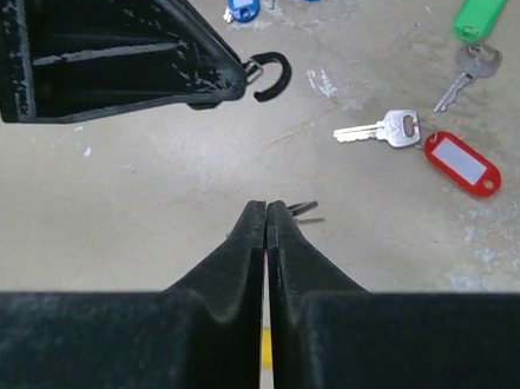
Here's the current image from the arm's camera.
[request] Give me the direct distance from the red-tag key located at [446, 151] to the green-tag key located at [482, 6].
(A) 3.9 inches
(B) 2.0 inches
[reply] (A) 3.9 inches
[request] How long is the red-tag key located at [446, 151] physically?
(A) 7.6 inches
(B) 3.8 inches
(C) 1.9 inches
[reply] (C) 1.9 inches
[request] Need depth of the green-tag key located at [482, 6] from the camera.
(A) 11.4 inches
(B) 20.1 inches
(C) 35.2 inches
(D) 6.5 inches
[reply] (A) 11.4 inches
[request] I'm about to grab the red-tag key located at [446, 151]. How wide is it?
(A) 0.2 inches
(B) 0.4 inches
(C) 0.9 inches
[reply] (C) 0.9 inches
